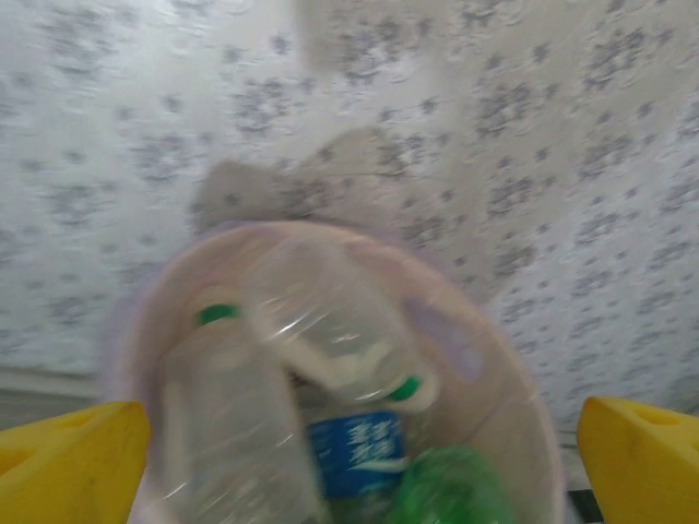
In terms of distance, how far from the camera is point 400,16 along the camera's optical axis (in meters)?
0.280

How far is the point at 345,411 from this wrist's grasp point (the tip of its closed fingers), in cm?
20.1

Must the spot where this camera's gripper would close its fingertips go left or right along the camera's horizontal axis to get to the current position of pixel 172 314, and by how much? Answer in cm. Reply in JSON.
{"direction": "left", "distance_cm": 11.0}

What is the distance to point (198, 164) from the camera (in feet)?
1.084

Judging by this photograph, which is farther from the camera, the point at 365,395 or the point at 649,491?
the point at 365,395

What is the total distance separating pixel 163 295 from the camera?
9.22 inches

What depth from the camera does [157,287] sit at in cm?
22.8

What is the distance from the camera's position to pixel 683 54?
0.322m

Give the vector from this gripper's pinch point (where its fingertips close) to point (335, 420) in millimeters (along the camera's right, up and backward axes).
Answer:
(-13, -66, -179)

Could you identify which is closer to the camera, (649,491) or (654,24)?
(649,491)

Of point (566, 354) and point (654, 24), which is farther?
point (566, 354)

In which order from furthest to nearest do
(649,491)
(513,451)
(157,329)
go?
(513,451) → (157,329) → (649,491)

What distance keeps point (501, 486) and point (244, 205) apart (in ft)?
0.942

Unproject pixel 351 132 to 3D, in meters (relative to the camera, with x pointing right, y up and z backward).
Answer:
(-0.003, 0.100, -0.330)

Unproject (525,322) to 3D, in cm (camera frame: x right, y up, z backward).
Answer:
(21.0, -7.4, -52.5)

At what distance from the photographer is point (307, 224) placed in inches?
12.97

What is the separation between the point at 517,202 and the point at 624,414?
0.344 meters

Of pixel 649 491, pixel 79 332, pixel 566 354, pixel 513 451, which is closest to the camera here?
pixel 649 491

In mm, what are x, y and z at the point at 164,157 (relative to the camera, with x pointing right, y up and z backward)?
(-145, 80, -323)

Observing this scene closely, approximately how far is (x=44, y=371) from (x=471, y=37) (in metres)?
0.527

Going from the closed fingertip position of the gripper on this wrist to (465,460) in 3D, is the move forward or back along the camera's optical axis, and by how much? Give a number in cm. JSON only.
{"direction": "forward", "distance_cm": 16.6}

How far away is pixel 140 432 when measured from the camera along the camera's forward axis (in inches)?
3.60

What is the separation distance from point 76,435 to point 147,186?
0.301 metres

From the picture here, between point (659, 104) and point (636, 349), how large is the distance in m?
0.392

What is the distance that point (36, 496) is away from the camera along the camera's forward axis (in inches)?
2.51

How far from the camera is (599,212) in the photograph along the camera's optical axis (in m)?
0.419

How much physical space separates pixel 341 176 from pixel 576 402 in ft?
1.902
